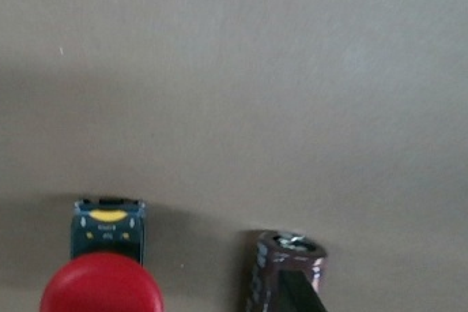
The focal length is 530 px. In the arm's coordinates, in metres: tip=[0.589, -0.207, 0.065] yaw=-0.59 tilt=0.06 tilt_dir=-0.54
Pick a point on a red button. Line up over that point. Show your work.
Red button: at (101, 309)
Spot straight below the gripper: (124, 284)
Offset right in the picture ≈ -0.008 m
Offset up in the picture ≈ -0.006 m
Picture right, in the arm's axes = (cos(yaw), sin(yaw)) = (cos(-0.59), sin(-0.59)) = (0.831, -0.556)
Picture up, in the arm's axes = (-sin(yaw), cos(yaw)) = (0.556, 0.831)
Move = offset right × picture right + offset up × picture up = -0.008 × (0.831, -0.556) + (-0.006) × (0.556, 0.831) = (-0.010, -0.001) m
New position = tip + move = (0.589, -0.207) + (-0.010, -0.001) = (0.579, -0.208) m
Length of the move = √((-0.010)² + (-0.001)²) = 0.010 m
Lined up before the move (within 0.02 m)? 0.010 < 0.02, so yes
